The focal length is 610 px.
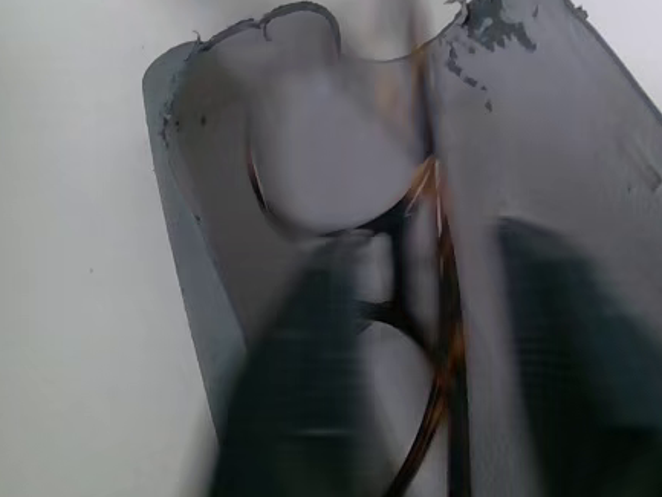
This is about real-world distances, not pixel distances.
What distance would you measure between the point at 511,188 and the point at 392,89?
41mm

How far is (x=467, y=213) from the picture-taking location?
0.13 m

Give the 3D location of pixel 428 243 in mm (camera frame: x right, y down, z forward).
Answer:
(22, -1, 131)

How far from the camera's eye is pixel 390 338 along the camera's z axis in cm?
12.3

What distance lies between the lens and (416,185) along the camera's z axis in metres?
0.14

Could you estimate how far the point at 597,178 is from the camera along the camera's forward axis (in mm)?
126

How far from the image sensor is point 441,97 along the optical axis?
0.482ft

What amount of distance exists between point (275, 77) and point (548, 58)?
0.07 meters

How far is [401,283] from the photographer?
128 mm

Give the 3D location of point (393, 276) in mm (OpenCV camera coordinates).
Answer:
(14, 6, 129)

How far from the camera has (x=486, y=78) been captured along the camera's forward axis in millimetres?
145

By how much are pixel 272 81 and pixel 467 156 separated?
0.174 ft

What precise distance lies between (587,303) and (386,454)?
0.05 m

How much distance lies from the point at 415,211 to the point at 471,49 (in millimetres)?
48

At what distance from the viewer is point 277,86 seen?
153mm

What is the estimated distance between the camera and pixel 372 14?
191 millimetres

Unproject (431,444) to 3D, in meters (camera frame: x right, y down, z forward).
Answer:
(0.019, 0.036, 0.112)

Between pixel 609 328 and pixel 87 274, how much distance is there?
0.403ft
